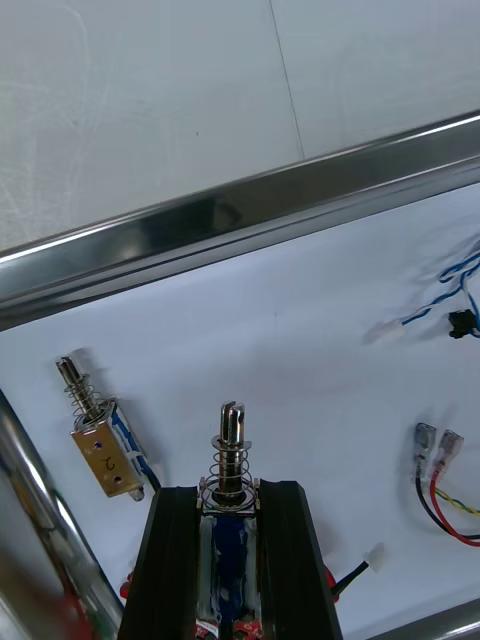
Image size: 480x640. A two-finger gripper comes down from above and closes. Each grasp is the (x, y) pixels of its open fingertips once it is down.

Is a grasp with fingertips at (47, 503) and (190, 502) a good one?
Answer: No

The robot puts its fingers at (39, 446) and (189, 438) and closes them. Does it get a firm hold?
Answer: Yes

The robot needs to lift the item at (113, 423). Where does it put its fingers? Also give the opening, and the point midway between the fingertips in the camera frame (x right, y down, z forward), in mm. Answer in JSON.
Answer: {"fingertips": [[61, 451], [155, 410]], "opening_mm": 38, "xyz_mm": [-45, 44, 143]}

